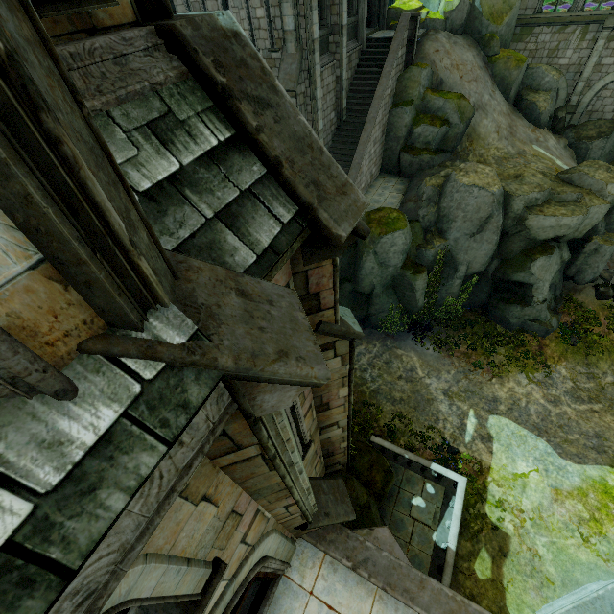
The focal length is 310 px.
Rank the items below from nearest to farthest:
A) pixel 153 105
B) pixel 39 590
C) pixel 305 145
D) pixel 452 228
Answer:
pixel 39 590
pixel 153 105
pixel 305 145
pixel 452 228

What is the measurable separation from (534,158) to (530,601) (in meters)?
20.8

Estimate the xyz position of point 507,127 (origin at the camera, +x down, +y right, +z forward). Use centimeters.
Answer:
(-1084, 1211, 1850)

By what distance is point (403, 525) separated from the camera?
452 inches

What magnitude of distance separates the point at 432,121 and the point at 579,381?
53.2 feet

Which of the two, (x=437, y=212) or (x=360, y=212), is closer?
(x=360, y=212)

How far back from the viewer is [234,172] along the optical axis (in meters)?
2.95

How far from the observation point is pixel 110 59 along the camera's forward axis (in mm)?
2383

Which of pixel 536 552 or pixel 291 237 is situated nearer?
pixel 291 237

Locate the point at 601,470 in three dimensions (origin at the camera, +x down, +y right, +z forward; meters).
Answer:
(6.93, 12.47, 13.02)

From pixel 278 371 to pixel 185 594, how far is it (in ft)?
9.00

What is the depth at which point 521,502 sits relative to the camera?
1252 centimetres

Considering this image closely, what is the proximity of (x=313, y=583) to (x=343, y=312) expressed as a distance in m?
6.48

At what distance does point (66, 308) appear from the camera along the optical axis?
1196 mm

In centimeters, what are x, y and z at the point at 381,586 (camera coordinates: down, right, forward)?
(617, 164, 677)

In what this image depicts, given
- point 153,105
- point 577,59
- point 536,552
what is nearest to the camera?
point 153,105

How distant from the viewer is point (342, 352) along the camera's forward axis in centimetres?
579

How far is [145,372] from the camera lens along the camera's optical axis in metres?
1.43

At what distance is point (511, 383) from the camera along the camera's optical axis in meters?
16.1

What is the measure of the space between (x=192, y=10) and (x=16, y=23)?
18.7 meters

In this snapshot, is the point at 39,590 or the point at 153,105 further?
the point at 153,105

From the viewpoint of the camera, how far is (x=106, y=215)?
45.8 inches

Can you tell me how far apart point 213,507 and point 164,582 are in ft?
2.07
